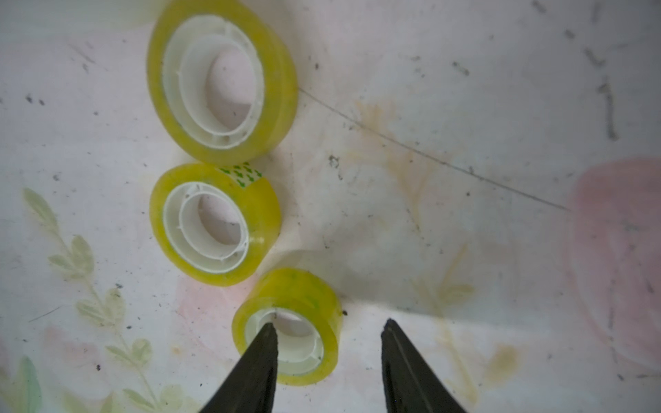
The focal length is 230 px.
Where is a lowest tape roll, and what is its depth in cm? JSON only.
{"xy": [297, 286], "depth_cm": 10.0}
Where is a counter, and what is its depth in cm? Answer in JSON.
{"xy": [464, 124], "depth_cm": 8.0}
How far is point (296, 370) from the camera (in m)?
0.105
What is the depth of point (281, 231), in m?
0.105
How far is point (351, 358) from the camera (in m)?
0.120
